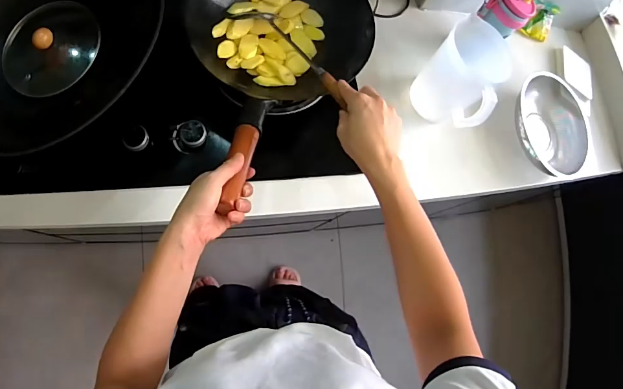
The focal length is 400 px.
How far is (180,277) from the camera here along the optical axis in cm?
43.7

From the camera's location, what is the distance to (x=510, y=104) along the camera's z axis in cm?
87.1

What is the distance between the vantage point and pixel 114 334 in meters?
0.40

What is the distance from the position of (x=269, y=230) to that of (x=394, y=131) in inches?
39.62

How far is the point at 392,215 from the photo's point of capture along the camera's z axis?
1.483 ft

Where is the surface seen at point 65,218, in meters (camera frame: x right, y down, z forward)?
(-0.446, 0.051, 0.632)

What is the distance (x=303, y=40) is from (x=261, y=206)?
1.017 ft

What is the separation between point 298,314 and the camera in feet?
1.82

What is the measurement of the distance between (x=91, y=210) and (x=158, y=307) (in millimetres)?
347

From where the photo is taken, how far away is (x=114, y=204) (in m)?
0.66

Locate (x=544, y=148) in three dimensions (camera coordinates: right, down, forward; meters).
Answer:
(0.565, -0.093, 0.826)

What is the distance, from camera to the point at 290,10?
68.5 cm

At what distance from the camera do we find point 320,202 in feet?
2.35

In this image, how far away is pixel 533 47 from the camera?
916mm

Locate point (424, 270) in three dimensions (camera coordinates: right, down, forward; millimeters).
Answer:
(126, 82, 420)

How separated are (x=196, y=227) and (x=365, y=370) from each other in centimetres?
24.5
